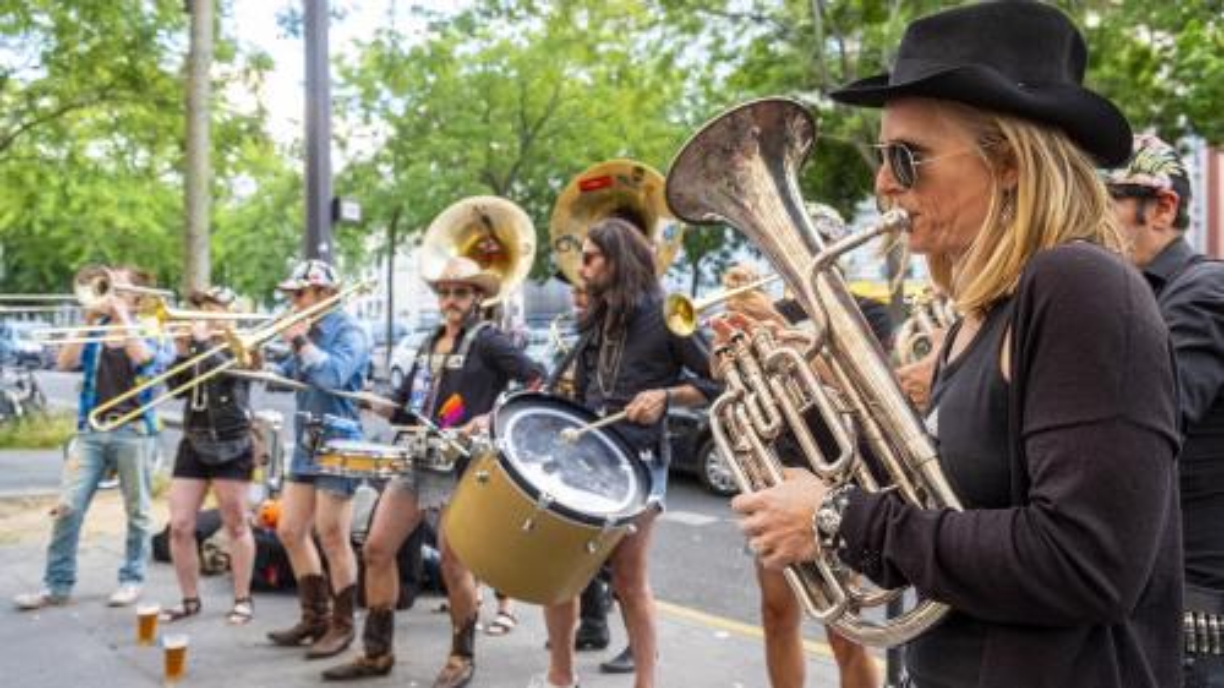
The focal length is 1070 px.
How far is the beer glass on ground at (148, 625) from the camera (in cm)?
470.7
